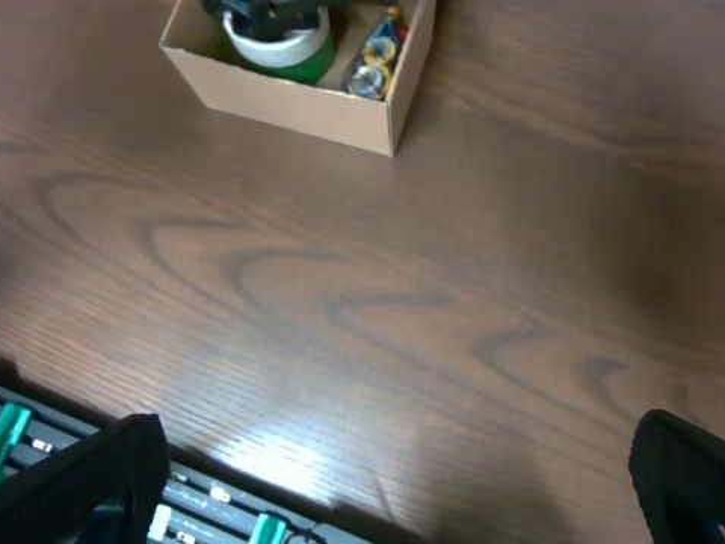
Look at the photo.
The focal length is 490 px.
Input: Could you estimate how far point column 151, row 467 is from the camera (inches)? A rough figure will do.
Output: 4
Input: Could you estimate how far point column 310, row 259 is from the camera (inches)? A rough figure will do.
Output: 18
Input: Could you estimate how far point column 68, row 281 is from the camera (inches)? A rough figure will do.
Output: 18
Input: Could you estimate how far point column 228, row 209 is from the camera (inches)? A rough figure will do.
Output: 18
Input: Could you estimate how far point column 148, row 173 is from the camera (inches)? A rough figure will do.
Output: 19
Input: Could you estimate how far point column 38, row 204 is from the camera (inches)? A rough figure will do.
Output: 19
